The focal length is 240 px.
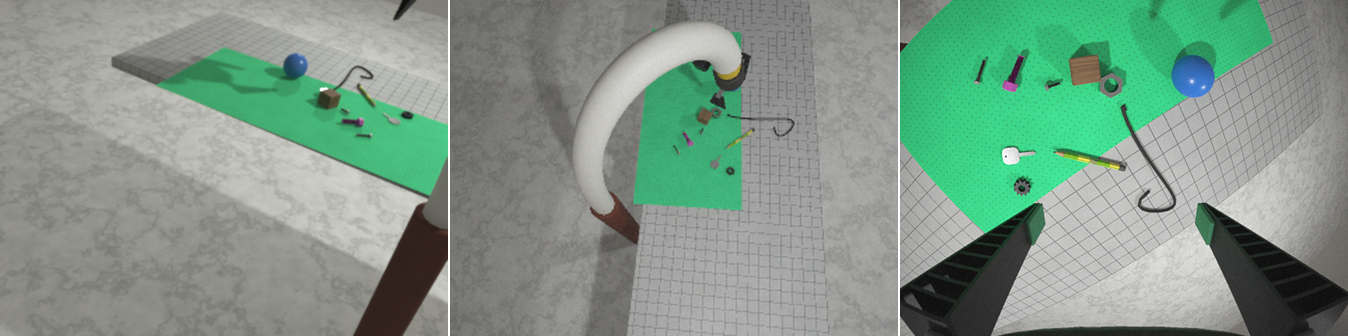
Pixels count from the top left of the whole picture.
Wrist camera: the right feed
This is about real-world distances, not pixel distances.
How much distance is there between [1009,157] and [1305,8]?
7.651 ft

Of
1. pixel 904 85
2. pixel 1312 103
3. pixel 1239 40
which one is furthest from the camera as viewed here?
pixel 1312 103

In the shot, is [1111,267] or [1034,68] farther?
[1111,267]

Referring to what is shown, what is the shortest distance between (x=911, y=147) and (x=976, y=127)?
0.435ft

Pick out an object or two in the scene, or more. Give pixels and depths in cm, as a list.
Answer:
- gear [1022, 190]: 35.6 cm
- key [1014, 155]: 33.3 cm
- ball [1192, 75]: 30.0 cm
- bolt [1051, 85]: 30.6 cm
- nut [1116, 88]: 33.0 cm
- block [1084, 70]: 28.4 cm

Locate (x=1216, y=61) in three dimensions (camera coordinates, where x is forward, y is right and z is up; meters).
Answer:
(0.365, 0.161, 0.184)

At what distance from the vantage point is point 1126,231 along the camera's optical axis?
45.5 centimetres

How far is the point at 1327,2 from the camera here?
1.269 meters

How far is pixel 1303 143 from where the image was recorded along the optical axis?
5.872ft

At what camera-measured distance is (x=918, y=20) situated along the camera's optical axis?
0.706m

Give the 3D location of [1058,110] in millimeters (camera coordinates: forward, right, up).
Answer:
(330, -95, 84)

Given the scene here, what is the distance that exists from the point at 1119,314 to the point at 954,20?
238.3 centimetres

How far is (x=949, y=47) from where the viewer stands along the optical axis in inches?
9.57

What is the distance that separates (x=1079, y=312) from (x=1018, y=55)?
2114mm

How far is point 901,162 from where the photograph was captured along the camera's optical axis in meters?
0.277

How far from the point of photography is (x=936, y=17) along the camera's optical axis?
0.709ft

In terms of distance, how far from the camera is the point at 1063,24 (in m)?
0.282

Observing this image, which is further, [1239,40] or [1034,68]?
[1239,40]
